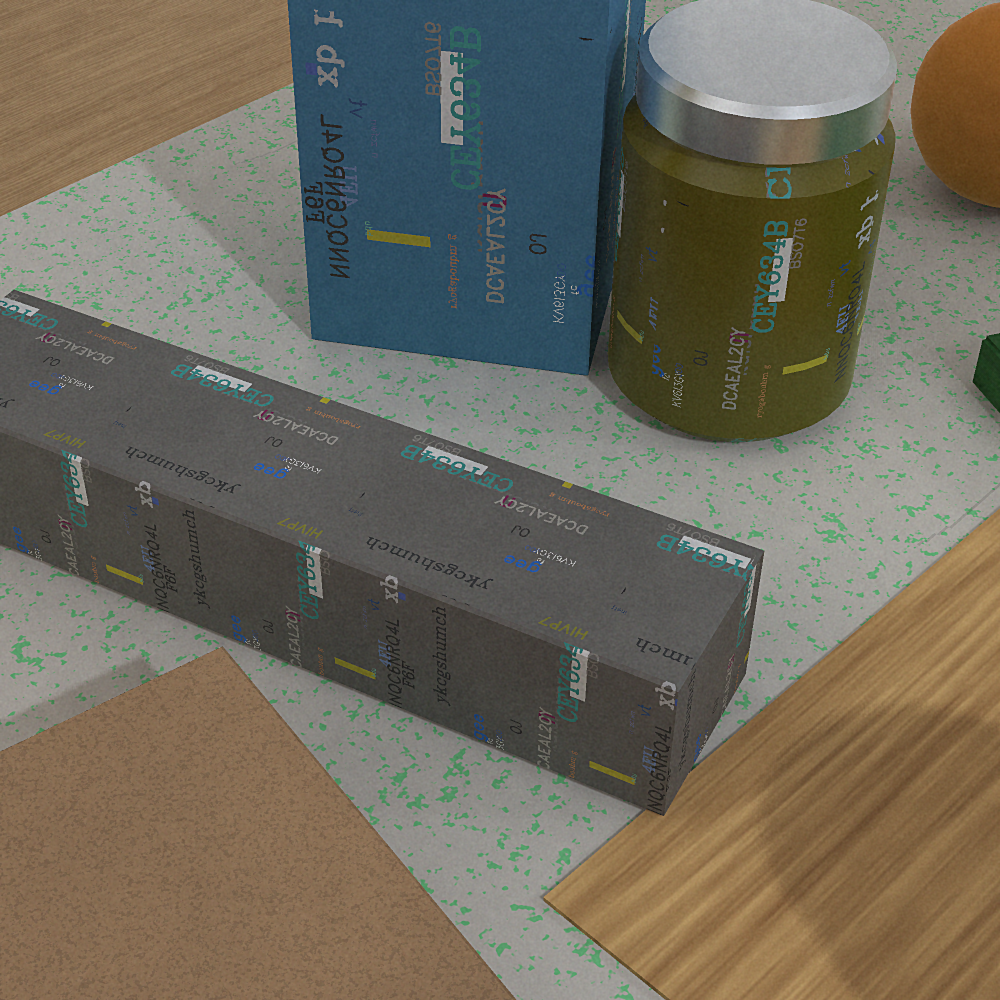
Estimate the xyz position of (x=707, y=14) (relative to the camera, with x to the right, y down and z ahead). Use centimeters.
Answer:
(4.8, -11.3, 41.0)

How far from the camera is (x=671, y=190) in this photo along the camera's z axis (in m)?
0.397

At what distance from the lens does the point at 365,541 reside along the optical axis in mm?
355

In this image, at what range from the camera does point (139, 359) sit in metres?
0.400

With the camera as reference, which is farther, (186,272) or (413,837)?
(186,272)

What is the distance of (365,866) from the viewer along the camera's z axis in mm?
299

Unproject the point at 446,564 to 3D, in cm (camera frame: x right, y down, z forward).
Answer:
(-1.1, 1.3, 35.0)

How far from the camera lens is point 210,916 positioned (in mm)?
291

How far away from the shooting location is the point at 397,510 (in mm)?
362

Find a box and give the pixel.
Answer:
(373, 551)

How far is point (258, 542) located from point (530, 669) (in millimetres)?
63

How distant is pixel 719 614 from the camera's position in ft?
1.119

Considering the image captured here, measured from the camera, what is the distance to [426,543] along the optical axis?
0.355 metres

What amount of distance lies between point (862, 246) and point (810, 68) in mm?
44

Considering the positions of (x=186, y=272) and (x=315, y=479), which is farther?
(x=186, y=272)

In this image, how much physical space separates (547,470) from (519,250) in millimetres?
55

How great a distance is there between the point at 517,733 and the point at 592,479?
0.092 metres
